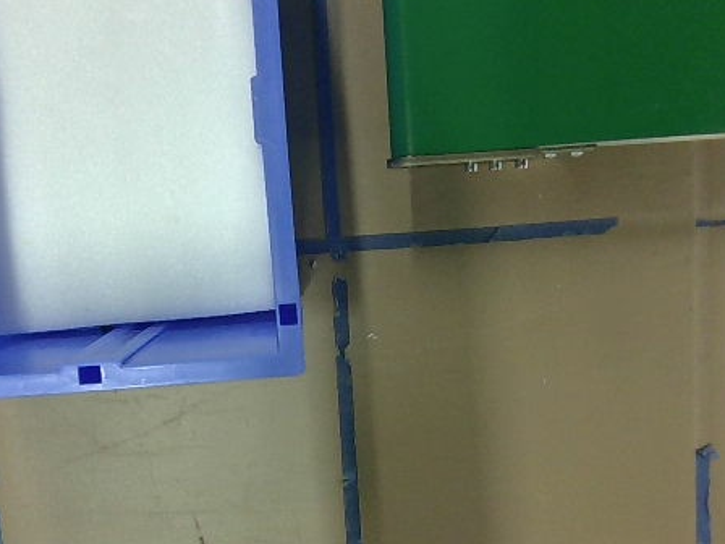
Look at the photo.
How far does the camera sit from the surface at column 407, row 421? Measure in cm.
49.5 cm
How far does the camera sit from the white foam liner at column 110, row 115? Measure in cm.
43.5 cm
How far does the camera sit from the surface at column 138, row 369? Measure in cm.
34.3 cm
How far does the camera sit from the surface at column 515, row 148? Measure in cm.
42.0 cm
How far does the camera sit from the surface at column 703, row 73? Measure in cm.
42.5 cm
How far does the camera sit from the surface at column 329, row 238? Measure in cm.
48.4 cm
